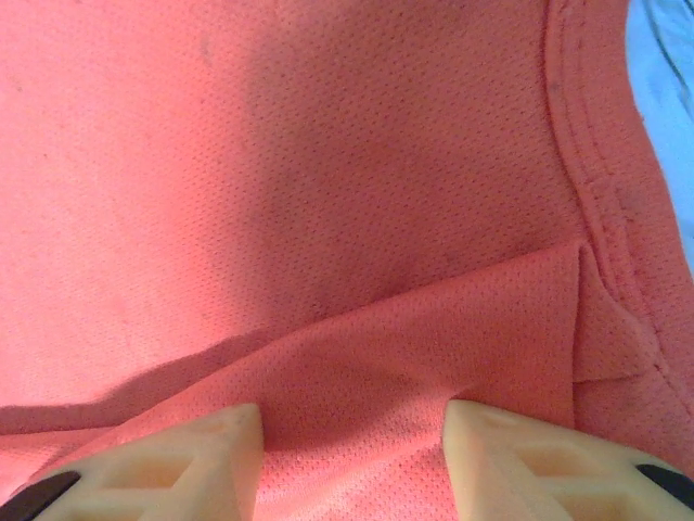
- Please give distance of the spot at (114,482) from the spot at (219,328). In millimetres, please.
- Approximately 44 mm
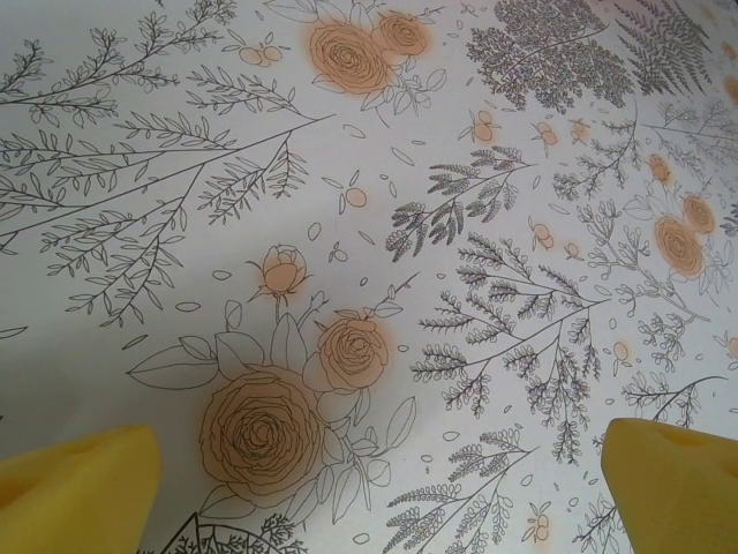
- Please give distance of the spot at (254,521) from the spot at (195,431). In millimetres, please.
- Approximately 32 mm
